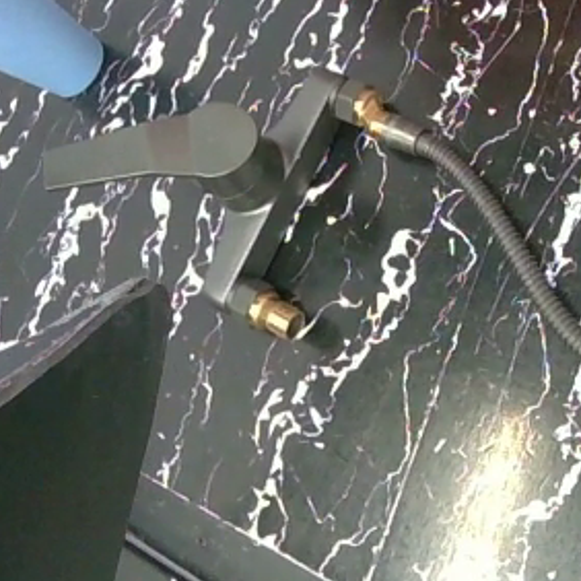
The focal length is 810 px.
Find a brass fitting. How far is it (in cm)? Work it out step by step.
Location: (272, 312)
Endpoints: (251, 303), (301, 328)
Apparent size = √((301 − 251)² + (328 − 303)²) = 56 px
Actual size ≈ 3.6 cm
Depth = focal length × actual size / apparent size = 810 × 3.6 / 56 = 52.1 cm
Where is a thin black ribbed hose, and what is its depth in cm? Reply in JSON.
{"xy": [433, 147], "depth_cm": 49.9}
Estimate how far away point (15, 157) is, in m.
0.72
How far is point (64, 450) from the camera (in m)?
0.10
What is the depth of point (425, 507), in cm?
43.3
